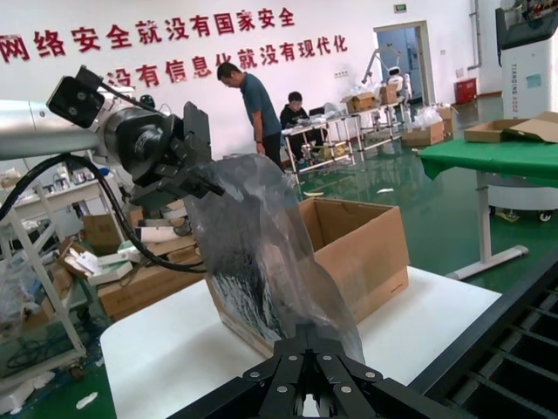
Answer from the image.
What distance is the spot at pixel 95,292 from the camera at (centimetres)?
232.8 centimetres
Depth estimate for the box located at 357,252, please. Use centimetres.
55.6 centimetres
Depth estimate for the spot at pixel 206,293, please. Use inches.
32.5 inches
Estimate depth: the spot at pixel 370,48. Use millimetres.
5866 millimetres
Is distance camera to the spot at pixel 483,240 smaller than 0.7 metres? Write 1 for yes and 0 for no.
0
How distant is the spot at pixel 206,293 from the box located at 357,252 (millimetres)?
428 millimetres
